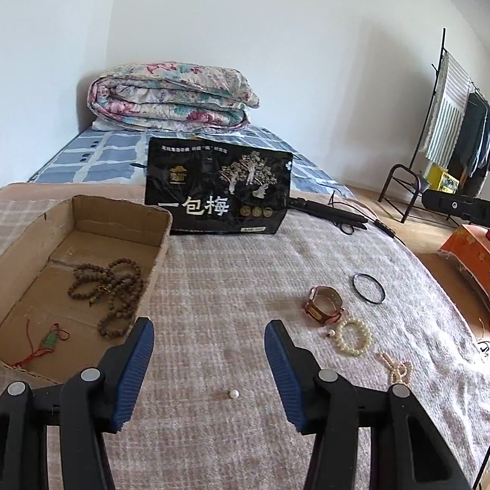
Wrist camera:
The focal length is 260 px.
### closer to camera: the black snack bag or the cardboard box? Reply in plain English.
In this photo, of the black snack bag and the cardboard box, the one closer to the camera is the cardboard box.

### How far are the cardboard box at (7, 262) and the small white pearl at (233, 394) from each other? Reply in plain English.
Between the cardboard box and the small white pearl, the distance is 28.4cm.

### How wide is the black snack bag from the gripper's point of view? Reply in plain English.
The width across the black snack bag works out to 14.8cm.

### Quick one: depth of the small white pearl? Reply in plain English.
The small white pearl has a depth from the camera of 22.4cm.

